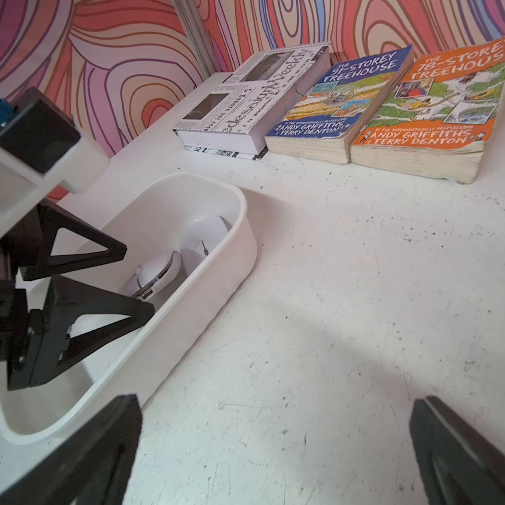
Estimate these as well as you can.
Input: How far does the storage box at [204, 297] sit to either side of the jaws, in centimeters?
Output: Should be 6.8 cm left.
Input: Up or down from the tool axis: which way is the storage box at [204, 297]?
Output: Move down.
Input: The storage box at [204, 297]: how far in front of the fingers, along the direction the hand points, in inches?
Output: 5.6 in in the pointing direction.
